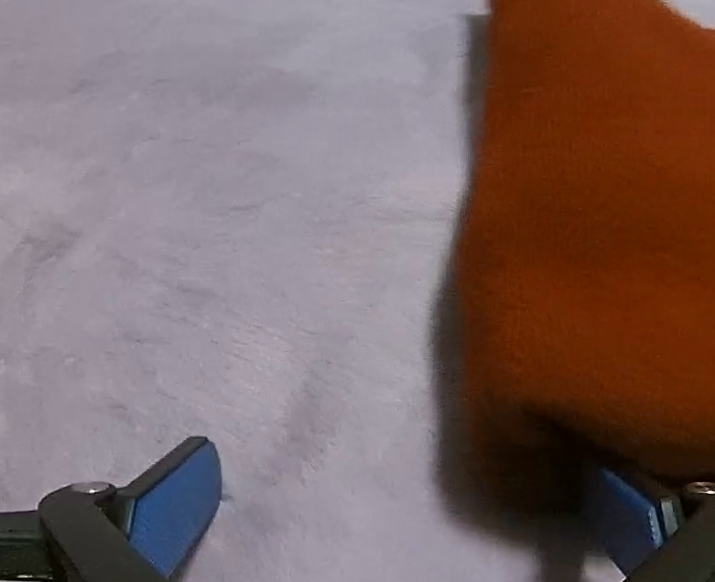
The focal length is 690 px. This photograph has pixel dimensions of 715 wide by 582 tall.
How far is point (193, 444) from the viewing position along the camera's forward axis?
0.426 ft

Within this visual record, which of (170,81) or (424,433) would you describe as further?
(170,81)

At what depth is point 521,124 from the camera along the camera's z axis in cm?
16.9

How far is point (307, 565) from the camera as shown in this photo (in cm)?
13.5

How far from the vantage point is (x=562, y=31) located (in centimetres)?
19.0

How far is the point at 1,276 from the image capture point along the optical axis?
0.570ft

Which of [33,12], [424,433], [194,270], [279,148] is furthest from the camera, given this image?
[33,12]

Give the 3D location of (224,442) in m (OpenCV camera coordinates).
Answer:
(-0.030, 0.034, 0.151)

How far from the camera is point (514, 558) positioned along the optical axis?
0.139 meters

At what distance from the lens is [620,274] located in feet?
0.474

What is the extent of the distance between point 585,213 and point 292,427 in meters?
0.084

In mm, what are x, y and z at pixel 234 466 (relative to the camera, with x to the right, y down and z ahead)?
(-28, 39, 148)

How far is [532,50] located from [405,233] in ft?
0.217

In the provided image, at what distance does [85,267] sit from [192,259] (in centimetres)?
3.0

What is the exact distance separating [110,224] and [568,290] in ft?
0.420

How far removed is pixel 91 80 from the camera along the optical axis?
0.771ft

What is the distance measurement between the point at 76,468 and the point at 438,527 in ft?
0.269

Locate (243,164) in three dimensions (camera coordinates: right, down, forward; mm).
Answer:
(-36, -40, 213)

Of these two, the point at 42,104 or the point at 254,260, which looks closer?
the point at 254,260

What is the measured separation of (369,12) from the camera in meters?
0.289

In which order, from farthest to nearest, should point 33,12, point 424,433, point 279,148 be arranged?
1. point 33,12
2. point 279,148
3. point 424,433

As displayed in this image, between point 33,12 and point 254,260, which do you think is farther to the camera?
point 33,12

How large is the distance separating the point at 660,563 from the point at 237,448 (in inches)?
3.91
